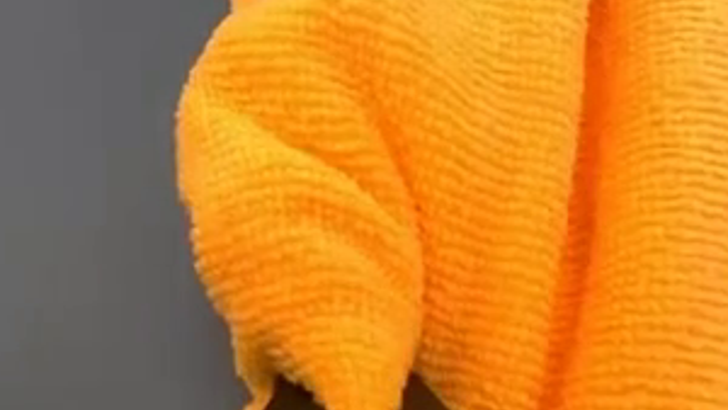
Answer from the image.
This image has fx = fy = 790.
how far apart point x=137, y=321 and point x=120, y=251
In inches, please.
about 0.6 inches
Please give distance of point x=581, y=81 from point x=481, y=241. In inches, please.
about 1.4 inches
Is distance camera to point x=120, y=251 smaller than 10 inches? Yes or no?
yes
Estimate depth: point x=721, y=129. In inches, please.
about 5.2 inches
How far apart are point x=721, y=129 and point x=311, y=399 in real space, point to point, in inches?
about 3.3 inches
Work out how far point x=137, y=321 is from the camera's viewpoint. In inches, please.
about 5.2 inches
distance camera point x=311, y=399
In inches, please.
about 3.5 inches
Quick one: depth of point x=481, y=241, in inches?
about 4.7 inches
